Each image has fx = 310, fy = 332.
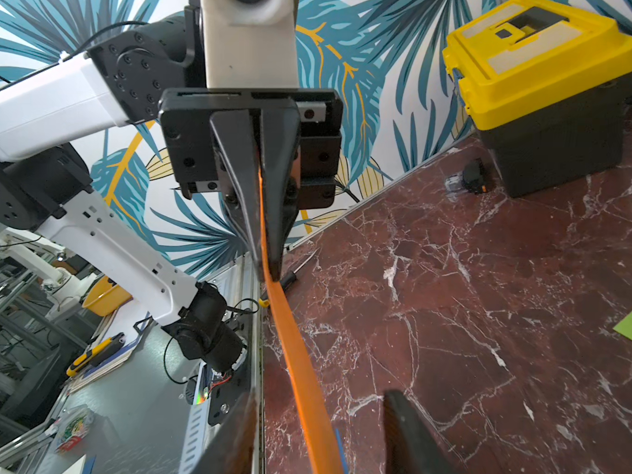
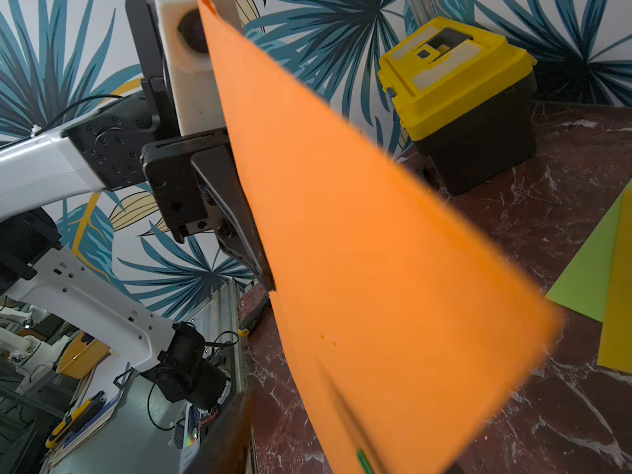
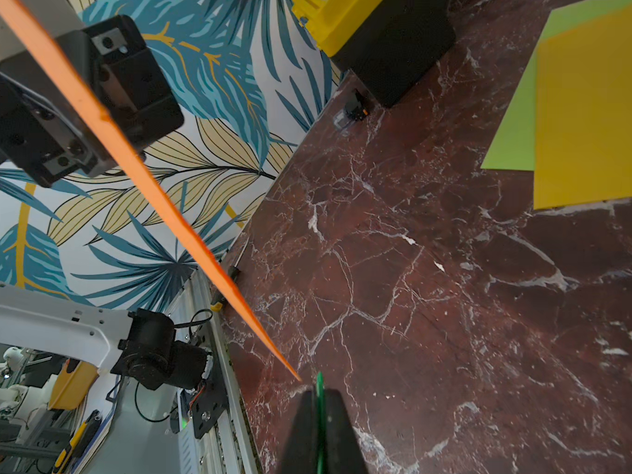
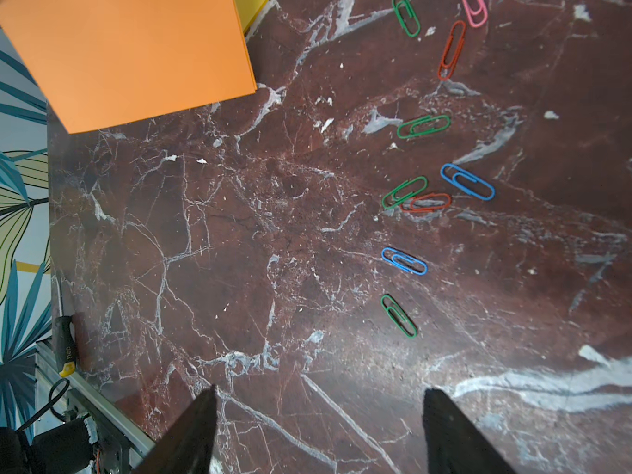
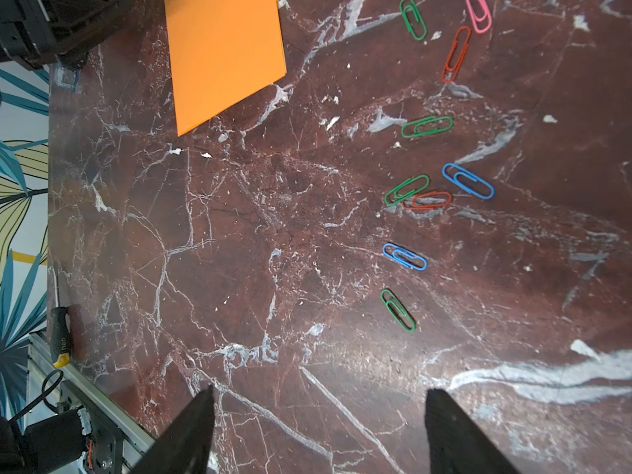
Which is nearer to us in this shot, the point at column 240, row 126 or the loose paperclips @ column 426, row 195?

the loose paperclips @ column 426, row 195

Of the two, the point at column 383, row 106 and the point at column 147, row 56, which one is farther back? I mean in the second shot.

the point at column 383, row 106

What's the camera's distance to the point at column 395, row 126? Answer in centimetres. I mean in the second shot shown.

roughly 79.7 cm

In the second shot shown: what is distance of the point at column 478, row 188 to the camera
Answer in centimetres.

roughly 51.5 cm

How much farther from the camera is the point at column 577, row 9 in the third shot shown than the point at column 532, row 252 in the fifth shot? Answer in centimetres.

19.0 cm

